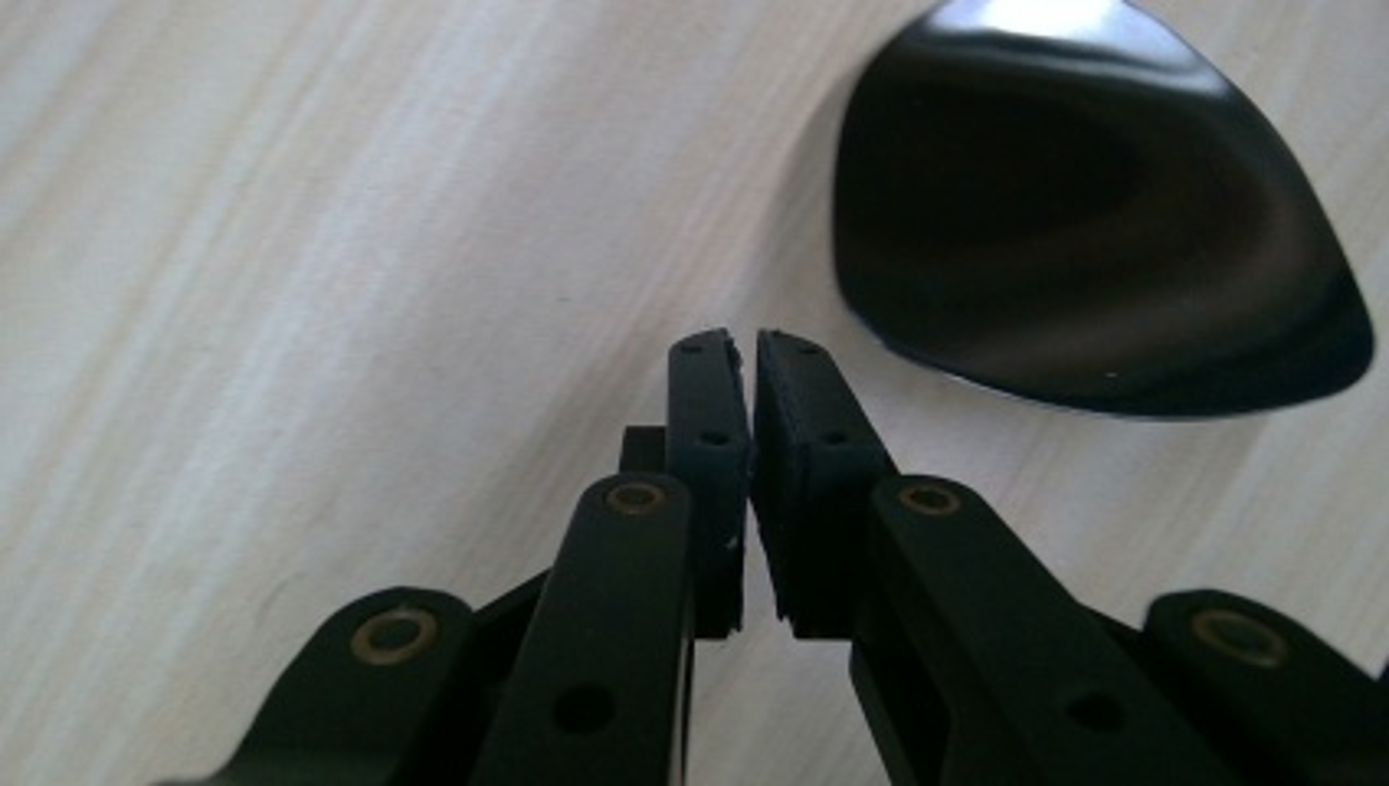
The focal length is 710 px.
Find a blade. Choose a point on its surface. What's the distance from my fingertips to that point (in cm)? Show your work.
Where the fingertips would meet: at (758, 406), depth ~ 11.2 cm
Blade: at (1082, 211), depth ~ 11.6 cm
Ahead = object depth - fingertip depth = 11.6 - 11.2 = 0.4 cm
Right of the fingertips ~ 5.4 cm
Down from the fingertips ~ -3.2 cm
Distance = sqrt(ahead**2 + right**2 + down**2) = sqrt(0.4**2 + 5.4**2 + (-3.2)**2) = 6.3 cm
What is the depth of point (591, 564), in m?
0.07
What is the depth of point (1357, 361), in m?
0.13
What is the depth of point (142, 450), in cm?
12.4
